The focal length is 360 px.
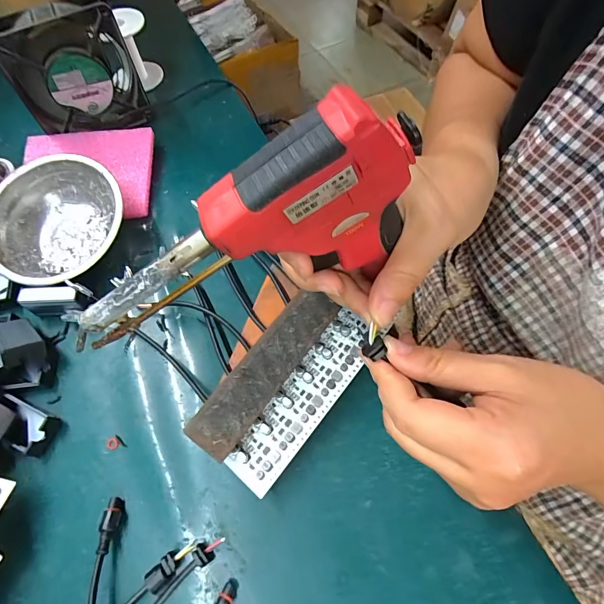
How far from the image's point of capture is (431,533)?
24.6 centimetres

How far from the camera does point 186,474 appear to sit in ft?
0.848

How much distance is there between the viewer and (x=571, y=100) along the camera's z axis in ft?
0.679

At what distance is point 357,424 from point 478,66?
0.309 metres

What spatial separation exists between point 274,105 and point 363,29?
3.762 ft

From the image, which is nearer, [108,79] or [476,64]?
[476,64]

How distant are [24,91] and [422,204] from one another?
41.1 centimetres

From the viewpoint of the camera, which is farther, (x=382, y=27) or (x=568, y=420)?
(x=382, y=27)

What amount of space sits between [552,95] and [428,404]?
0.186 metres

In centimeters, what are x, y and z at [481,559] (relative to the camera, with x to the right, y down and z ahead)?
(11.3, 16.4, 24.0)

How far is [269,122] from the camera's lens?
1.713ft

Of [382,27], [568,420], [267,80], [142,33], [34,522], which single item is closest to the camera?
[568,420]

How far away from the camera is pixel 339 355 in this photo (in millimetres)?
278

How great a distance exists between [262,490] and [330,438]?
0.208 feet

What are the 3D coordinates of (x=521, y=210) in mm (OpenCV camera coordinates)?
(138, -58, 242)

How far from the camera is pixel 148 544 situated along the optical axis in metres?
0.239

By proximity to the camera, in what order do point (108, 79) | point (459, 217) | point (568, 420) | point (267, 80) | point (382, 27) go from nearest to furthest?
point (568, 420)
point (459, 217)
point (108, 79)
point (267, 80)
point (382, 27)

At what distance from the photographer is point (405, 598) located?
23.0 centimetres

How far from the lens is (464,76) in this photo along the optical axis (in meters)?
0.319

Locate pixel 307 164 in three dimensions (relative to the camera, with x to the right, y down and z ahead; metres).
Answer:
(0.001, -0.052, 0.138)

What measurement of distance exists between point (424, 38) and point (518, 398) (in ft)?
6.166

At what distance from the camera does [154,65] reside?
1.559 ft

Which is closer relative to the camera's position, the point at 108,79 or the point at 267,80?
the point at 108,79
